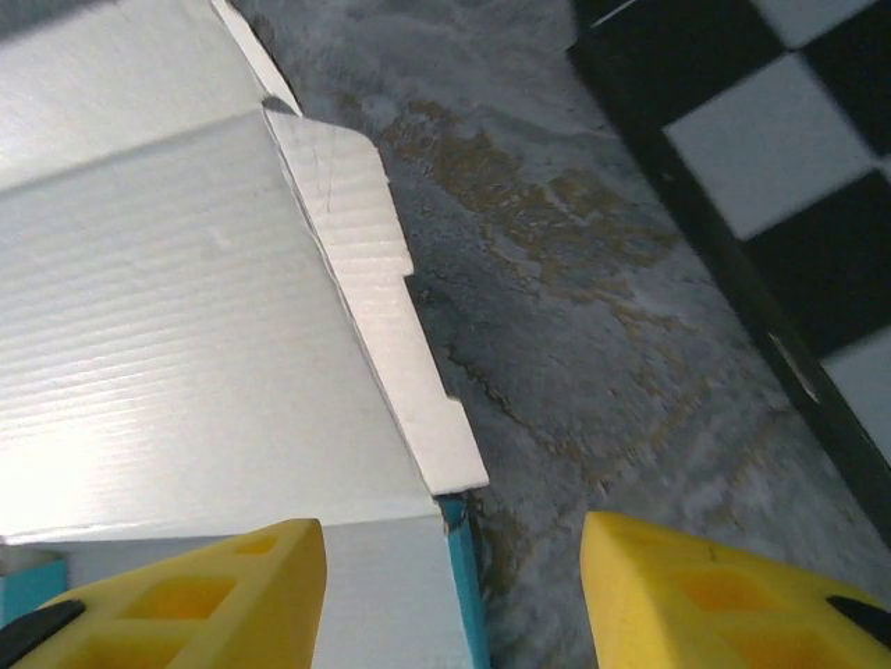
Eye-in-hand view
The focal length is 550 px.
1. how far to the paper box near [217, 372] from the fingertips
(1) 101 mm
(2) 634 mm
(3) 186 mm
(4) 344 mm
(1) 101 mm
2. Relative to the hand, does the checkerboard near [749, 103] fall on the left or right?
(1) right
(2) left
(1) right
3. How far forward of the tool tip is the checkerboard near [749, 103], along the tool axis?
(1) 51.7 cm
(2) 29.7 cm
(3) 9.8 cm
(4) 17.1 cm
(3) 9.8 cm
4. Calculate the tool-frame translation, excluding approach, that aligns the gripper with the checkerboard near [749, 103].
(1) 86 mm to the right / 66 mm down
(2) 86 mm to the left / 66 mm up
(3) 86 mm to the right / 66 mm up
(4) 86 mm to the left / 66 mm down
(3) 86 mm to the right / 66 mm up
